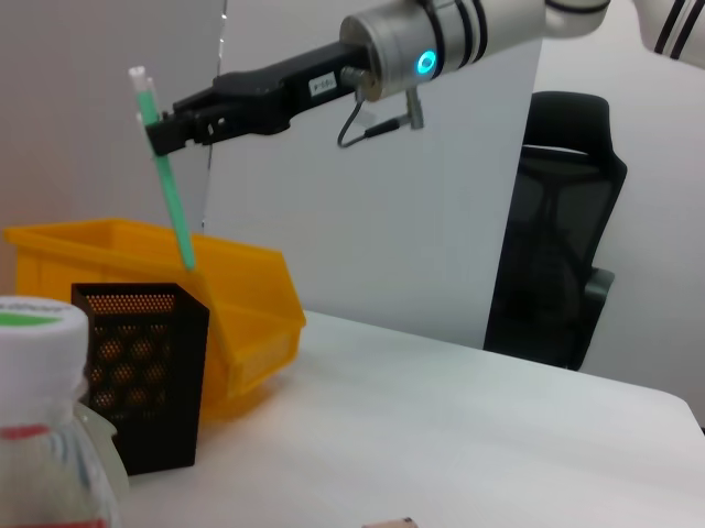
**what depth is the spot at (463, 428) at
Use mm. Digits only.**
581

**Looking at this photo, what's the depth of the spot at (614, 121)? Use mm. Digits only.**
2398

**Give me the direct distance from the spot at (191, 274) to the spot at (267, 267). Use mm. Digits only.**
133

